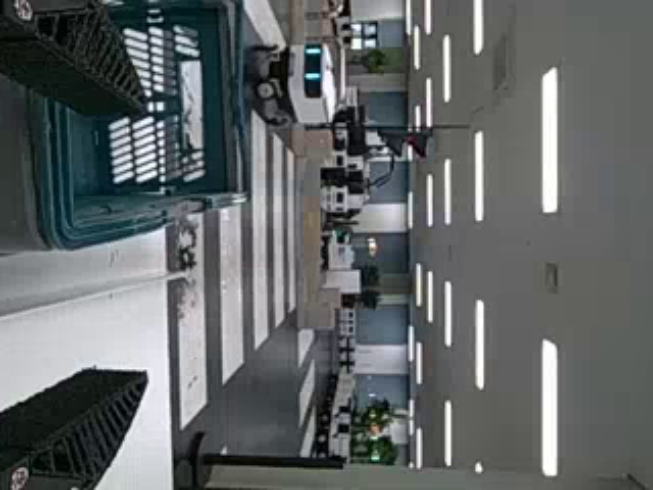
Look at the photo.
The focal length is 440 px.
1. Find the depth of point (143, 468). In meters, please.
0.557
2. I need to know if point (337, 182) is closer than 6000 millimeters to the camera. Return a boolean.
False
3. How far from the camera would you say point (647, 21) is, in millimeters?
2684
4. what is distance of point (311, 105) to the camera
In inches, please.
173.9
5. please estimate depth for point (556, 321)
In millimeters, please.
3931
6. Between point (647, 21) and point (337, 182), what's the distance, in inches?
270.1
